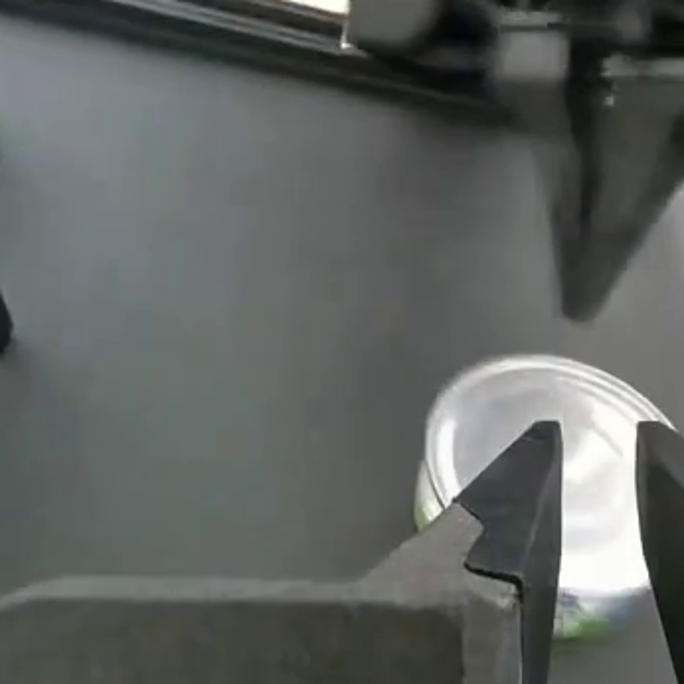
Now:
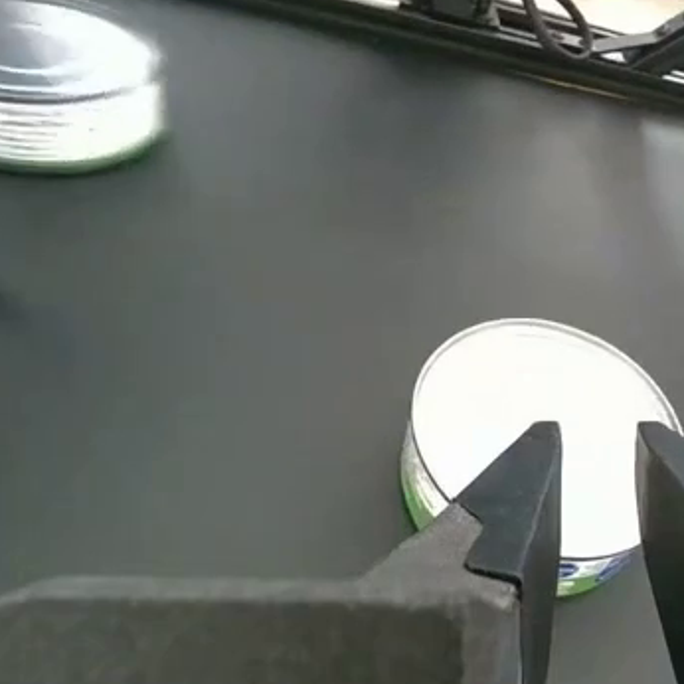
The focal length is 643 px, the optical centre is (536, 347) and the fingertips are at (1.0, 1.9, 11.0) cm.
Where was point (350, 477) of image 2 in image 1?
[364, 513]
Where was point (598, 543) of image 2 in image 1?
[607, 582]
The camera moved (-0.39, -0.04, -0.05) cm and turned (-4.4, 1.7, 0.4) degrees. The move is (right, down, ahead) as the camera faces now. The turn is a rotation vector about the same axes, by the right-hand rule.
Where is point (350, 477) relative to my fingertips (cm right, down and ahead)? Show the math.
Match in image 1: (364, 513)
Lens distortion: too large to triangulate
Estimated depth ≈ 19.7 cm
Right of the camera = (x − centre x) × depth ÷ focal length = (350 − 536) × 19.7 ÷ 643 = -5.7 cm
Down from the camera = (y − centre y) × depth ÷ focal length = (477 − 347) × 19.7 ÷ 643 = 4.0 cm
From the fingertips = (right, down, depth) − fingertips = (-5.7, 4.0, 19.7) − (1.0, 1.9, 11.0) = (-6.7, 2.1, 8.7) cm
Would the fingertips close on that exact spot? no
